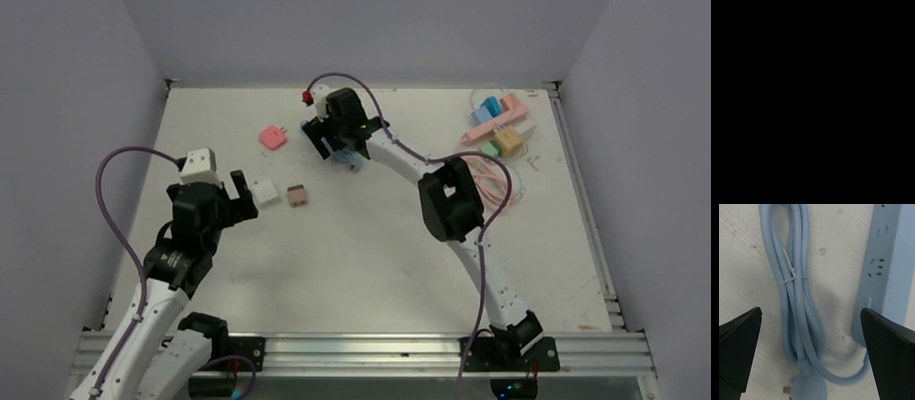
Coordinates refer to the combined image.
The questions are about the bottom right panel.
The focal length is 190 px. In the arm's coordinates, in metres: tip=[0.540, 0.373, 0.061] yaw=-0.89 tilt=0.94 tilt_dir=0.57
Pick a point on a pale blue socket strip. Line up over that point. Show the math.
Pale blue socket strip: pixel (895, 245)
Where the gripper would land: (809, 311)
Error right in the picture ≈ 0.068 m
Error up in the picture ≈ 0.054 m
Picture right, in the arm's axes = (cos(yaw), sin(yaw)) = (cos(-0.89), sin(-0.89)) = (0.629, -0.777)
Picture up, in the arm's axes = (-sin(yaw), cos(yaw)) = (0.777, 0.629)
Move = error right · picture right + error up · picture up = 0.068 · (0.629, -0.777) + 0.054 · (0.777, 0.629) = (0.085, -0.019) m
Target = tip + move = (0.540, 0.373) + (0.085, -0.019) = (0.625, 0.354) m
Distance to move = √(0.085² + (-0.019)²) = 0.087 m
Lined up before moving (within 0.02 m)? 0.087 ≥ 0.02, so no
